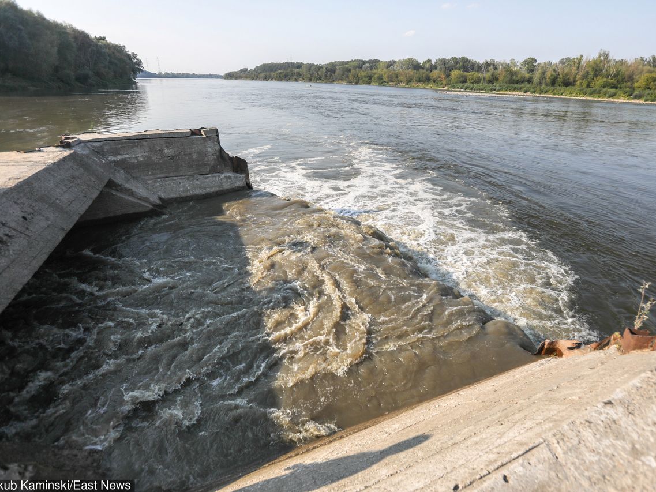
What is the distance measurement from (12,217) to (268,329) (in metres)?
3.61

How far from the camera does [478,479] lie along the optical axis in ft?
6.04

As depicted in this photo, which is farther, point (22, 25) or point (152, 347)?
point (22, 25)

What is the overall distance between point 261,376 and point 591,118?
153 feet

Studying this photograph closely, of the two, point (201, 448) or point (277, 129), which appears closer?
point (201, 448)

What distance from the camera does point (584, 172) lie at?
15711 mm

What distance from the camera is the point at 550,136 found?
80.1 ft

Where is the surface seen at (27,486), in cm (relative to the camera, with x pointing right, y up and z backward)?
(-218, -176, -257)

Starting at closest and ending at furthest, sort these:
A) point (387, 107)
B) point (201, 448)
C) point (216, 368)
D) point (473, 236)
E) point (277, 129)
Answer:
point (201, 448), point (216, 368), point (473, 236), point (277, 129), point (387, 107)

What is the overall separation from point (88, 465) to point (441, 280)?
20.6 feet

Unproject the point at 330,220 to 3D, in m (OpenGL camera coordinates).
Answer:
(0.09, 0.68, -8.91)

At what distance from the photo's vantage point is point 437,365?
4.71m

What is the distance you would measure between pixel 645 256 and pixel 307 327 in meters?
9.14

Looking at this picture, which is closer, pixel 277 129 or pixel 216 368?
pixel 216 368

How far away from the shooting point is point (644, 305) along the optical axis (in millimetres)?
6196

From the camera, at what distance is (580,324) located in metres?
6.04

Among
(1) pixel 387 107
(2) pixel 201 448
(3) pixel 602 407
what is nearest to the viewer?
(3) pixel 602 407

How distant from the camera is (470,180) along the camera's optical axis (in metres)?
14.2

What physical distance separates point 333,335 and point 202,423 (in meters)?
2.05

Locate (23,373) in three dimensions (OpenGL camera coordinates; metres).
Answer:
(-3.76, -1.58, -4.37)

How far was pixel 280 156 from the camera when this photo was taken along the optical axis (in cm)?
1730

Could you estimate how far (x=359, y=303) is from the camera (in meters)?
5.88

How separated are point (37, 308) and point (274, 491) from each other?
5.28 m
